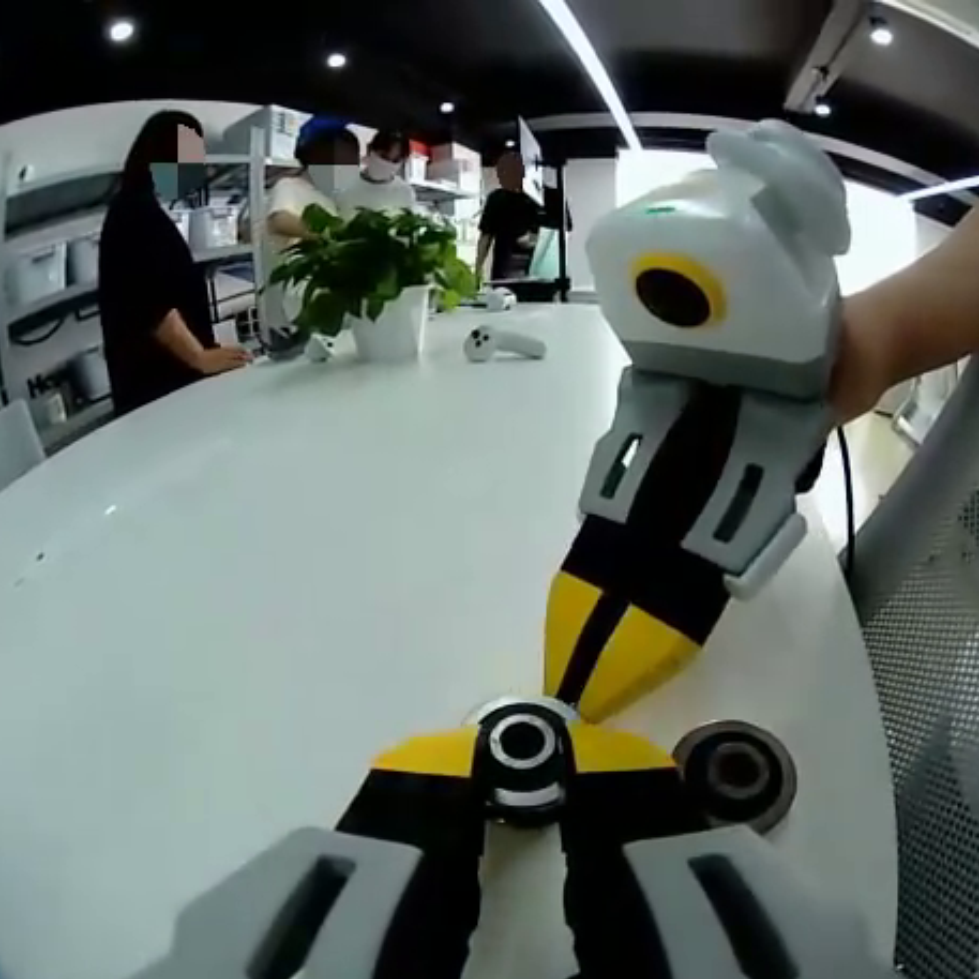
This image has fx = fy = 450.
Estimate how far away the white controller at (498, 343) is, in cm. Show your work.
Real span ≈ 12.0 cm
Edges: (465, 343), (543, 343)
Span in pixels = 543 - 465 = 78 px
Distance = focal length · real span / span in pixels = 450 · 12.0 / 78 = 69.2 cm
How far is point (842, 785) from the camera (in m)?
0.111
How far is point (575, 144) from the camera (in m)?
4.125
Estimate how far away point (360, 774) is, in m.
0.127
